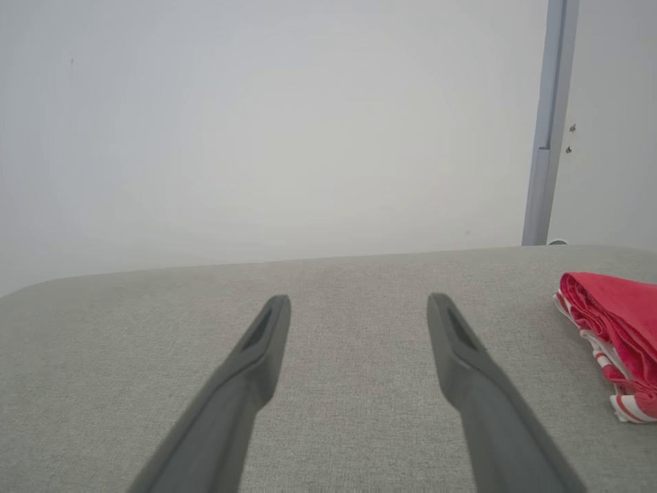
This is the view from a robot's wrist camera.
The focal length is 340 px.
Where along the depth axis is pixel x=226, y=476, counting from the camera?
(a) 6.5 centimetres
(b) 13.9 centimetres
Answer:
(a)
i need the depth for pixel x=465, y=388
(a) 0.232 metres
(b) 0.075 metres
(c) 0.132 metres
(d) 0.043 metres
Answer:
(b)
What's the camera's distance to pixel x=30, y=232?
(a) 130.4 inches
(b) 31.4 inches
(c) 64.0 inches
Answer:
(b)
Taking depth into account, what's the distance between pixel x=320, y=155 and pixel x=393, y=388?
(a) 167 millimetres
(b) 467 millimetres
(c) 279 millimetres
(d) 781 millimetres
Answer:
(b)
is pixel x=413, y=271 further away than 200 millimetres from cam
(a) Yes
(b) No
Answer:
(a)
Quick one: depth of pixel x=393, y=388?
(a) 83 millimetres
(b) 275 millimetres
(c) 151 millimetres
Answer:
(b)
